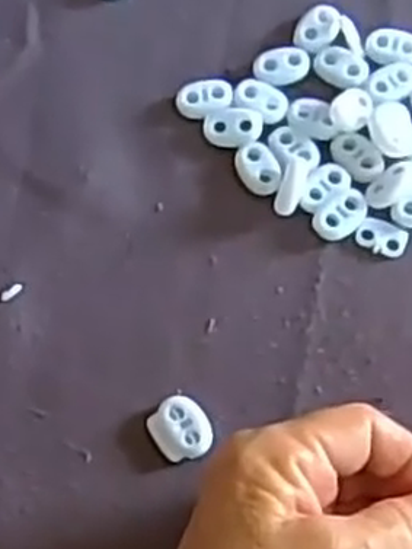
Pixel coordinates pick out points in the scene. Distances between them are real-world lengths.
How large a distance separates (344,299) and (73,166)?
117 millimetres

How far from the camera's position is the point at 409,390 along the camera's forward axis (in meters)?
0.368

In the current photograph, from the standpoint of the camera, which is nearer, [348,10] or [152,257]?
[152,257]

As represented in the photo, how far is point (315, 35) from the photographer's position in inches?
16.55

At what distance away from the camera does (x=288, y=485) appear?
29.6 centimetres

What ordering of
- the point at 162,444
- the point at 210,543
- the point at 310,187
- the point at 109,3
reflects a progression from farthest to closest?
1. the point at 109,3
2. the point at 310,187
3. the point at 162,444
4. the point at 210,543

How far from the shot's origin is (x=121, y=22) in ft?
1.404

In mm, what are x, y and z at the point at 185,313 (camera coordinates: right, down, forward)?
(-8, 15, 378)

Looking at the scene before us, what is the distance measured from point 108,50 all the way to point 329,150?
0.334 feet

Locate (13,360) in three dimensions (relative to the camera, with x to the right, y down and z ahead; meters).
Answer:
(-0.070, 0.031, 0.369)

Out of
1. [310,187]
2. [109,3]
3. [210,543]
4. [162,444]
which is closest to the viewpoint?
[210,543]

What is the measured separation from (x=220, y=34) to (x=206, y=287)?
112mm

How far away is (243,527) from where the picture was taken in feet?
0.936

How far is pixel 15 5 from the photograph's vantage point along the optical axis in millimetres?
431

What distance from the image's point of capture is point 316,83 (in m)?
0.412

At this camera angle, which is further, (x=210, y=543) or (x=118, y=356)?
(x=118, y=356)

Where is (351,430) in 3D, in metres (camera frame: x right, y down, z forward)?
(0.044, 0.047, 0.313)

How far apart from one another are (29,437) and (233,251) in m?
0.103

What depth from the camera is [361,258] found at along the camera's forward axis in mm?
388

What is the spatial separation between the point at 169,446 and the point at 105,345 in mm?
45

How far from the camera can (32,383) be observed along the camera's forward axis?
36.6 cm

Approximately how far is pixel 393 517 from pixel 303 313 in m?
0.102
